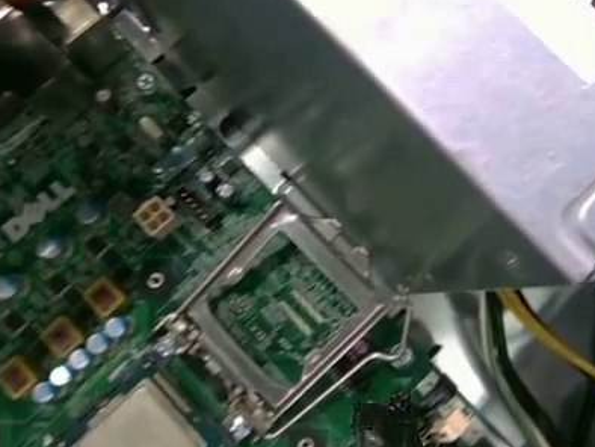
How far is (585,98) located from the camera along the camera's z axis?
7.0 cm

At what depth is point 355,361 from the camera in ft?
0.67

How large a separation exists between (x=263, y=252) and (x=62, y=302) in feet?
0.23

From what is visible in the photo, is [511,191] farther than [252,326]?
No

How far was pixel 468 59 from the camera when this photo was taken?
0.07m

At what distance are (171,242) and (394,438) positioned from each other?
11.4cm

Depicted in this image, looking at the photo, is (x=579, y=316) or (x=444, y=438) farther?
(x=579, y=316)

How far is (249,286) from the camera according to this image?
21.1cm

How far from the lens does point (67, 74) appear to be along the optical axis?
197 millimetres

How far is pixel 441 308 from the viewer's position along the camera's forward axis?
0.710 feet

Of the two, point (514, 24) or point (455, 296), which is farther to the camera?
point (455, 296)

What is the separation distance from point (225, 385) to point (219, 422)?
12 millimetres

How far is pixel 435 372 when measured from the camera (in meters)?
0.20

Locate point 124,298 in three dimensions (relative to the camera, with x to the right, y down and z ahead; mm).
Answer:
(-57, 25, 205)

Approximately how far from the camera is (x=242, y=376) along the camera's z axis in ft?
0.67

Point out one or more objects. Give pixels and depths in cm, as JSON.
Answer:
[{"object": "large grey power supply box", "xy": [471, 18], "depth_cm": 7.2}]

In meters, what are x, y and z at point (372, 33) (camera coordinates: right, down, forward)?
(0.009, -0.024, 0.072)

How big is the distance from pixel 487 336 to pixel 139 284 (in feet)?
0.39
